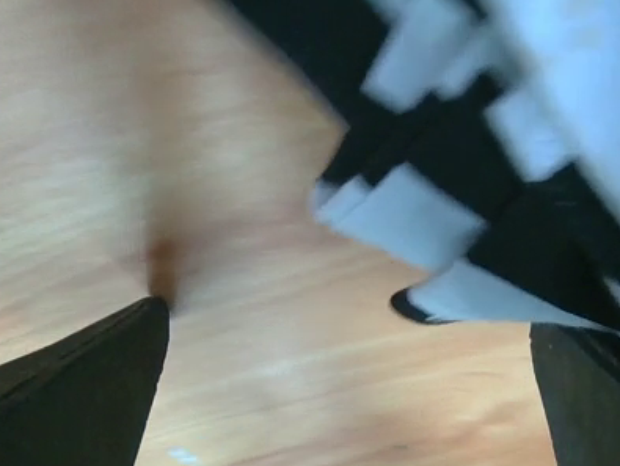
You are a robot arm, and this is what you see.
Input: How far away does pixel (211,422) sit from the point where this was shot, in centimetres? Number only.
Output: 19.2
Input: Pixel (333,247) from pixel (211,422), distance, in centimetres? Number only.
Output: 8.5
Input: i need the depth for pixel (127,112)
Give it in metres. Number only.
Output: 0.118
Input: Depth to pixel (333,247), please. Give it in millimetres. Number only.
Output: 139
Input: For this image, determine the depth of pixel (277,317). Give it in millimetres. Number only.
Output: 157
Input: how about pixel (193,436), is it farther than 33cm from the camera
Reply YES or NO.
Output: NO
